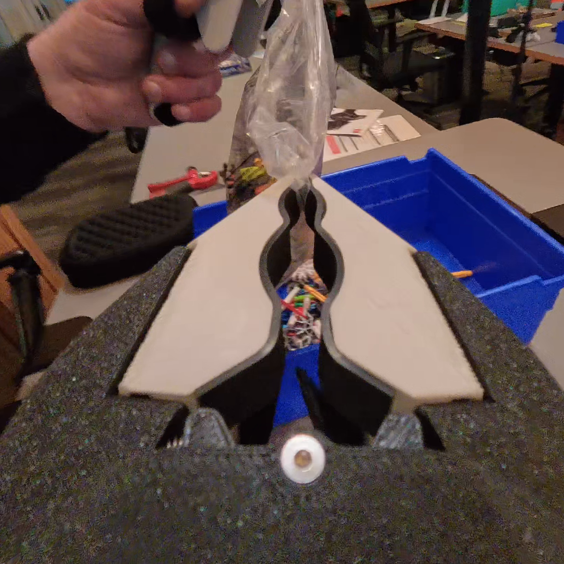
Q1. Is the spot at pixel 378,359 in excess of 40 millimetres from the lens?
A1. Yes.

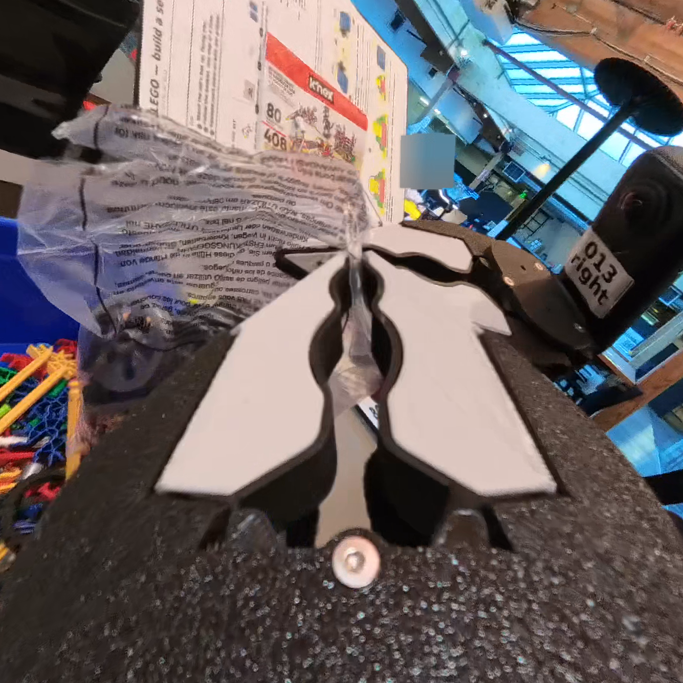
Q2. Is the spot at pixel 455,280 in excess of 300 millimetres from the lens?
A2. No.

